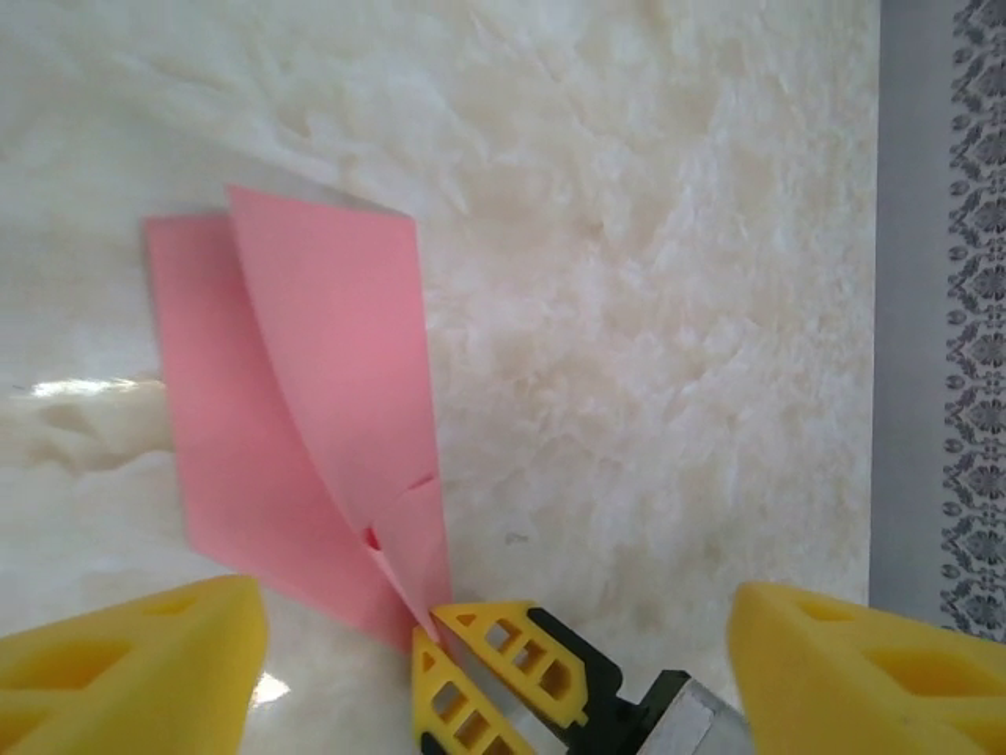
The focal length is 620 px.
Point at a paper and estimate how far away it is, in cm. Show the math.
Position in the image: (288, 299)
Edge pixels: (276, 196), (327, 610)
Apparent span = √((327 − 276)² + (610 − 196)²) = 417 px
Physical span ≈ 14.4 cm
Distance = focal length × physical span / apparent span = 620 × 14.4 / 417 = 21.4 cm
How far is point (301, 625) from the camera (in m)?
0.214
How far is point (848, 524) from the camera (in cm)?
52.4
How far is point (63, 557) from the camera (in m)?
0.169
